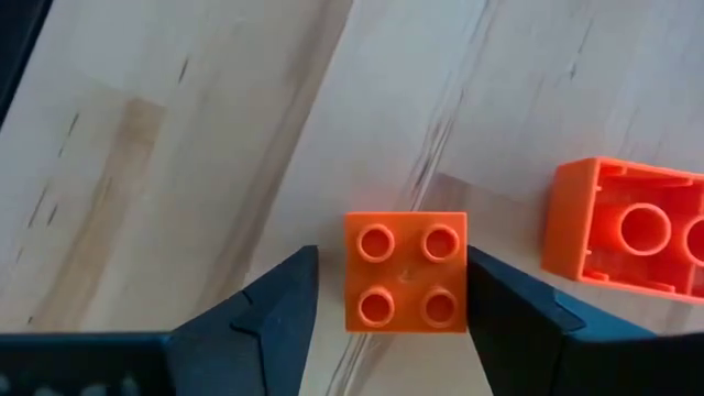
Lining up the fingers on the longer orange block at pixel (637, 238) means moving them 2.4 inches to the right and 0.6 inches up.
